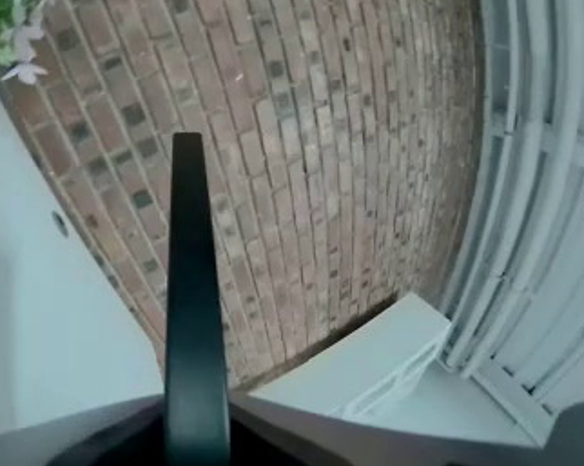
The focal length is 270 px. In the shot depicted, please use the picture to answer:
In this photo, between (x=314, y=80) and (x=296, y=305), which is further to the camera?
(x=296, y=305)

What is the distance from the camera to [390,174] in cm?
105.8

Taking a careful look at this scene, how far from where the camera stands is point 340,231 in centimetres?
101.7

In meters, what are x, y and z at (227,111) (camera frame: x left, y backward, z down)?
(0.135, -0.610, -0.287)

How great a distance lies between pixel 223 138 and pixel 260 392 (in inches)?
40.35

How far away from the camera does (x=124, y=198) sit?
1.763 feet

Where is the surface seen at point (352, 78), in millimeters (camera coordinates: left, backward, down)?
(-196, -787, -438)

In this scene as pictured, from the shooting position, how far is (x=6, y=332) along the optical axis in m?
0.141

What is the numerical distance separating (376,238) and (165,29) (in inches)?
39.88

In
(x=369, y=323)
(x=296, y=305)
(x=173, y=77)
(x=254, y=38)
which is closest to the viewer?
(x=173, y=77)

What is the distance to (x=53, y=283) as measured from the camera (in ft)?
0.892

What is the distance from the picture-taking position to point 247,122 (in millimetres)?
652

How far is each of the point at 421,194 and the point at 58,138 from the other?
4.327 ft

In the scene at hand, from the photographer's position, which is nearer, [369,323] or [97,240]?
[97,240]

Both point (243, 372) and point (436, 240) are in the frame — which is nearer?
point (243, 372)

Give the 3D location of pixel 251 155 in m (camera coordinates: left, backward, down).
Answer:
(0.096, -0.692, -0.199)

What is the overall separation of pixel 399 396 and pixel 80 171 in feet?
6.394

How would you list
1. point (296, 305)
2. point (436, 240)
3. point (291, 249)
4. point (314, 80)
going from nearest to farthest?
1. point (314, 80)
2. point (291, 249)
3. point (296, 305)
4. point (436, 240)

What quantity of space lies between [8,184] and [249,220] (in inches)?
23.32

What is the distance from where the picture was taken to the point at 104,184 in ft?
1.630

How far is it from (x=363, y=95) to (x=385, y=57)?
156 mm

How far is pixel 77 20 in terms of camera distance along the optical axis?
1.136 ft

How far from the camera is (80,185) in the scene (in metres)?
0.464
